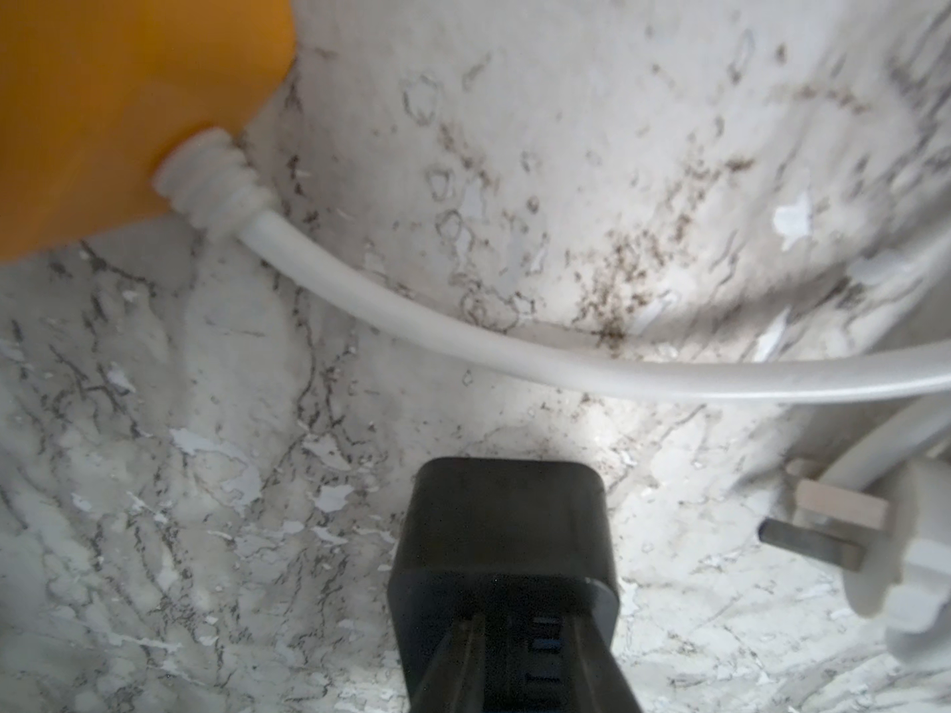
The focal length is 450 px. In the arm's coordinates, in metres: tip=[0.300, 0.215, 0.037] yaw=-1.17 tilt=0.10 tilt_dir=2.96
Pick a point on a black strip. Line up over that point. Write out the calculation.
Black strip: pixel (504, 523)
Going straight down, the gripper lands at: (512, 648)
Gap right in the picture ≈ -0.003 m
Gap up in the picture ≈ 0.022 m
Picture right, in the arm's axes = (cos(yaw), sin(yaw)) = (cos(-1.17), sin(-1.17)) = (0.390, -0.921)
Picture up, in the arm's axes = (-sin(yaw), cos(yaw)) = (0.921, 0.390)
Move = gap right × picture right + gap up × picture up = -0.003 × (0.390, -0.921) + 0.022 × (0.921, 0.390) = (0.019, 0.011) m
Goal = tip + move = (0.300, 0.215) + (0.019, 0.011) = (0.319, 0.226) m
Distance to move = √(0.019² + 0.011²) = 0.022 m
Lined up to begin with (within 0.02 m)? 0.022 ≥ 0.02, so no
